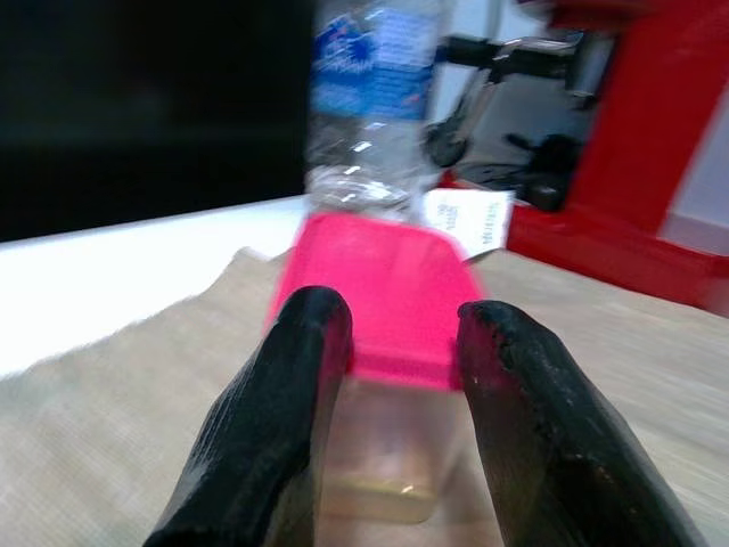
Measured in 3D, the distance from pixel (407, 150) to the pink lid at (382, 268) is 0.102 m.
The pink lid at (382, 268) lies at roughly 0.150 m from the camera.
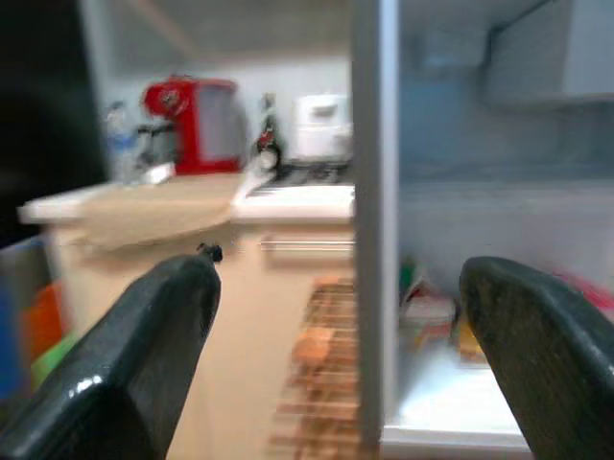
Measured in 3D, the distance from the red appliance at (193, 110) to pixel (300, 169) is 0.319 m.
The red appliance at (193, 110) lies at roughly 0.995 m from the camera.
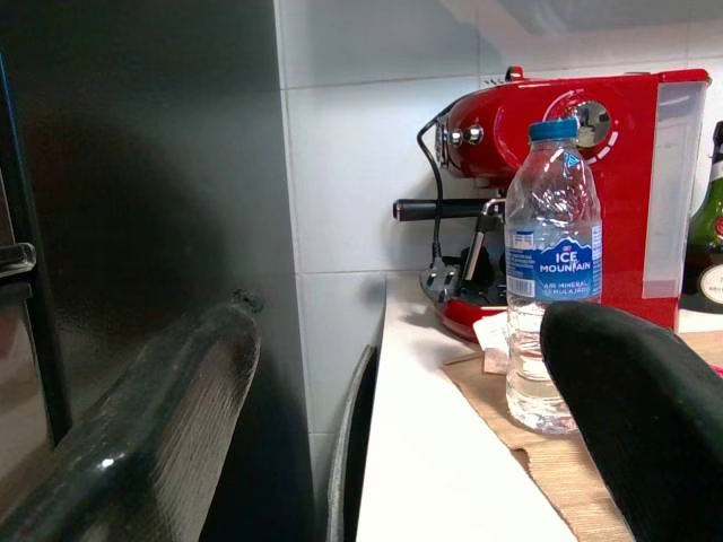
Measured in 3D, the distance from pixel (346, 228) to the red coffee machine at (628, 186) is 0.391 m.
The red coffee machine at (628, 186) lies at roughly 0.448 m from the camera.
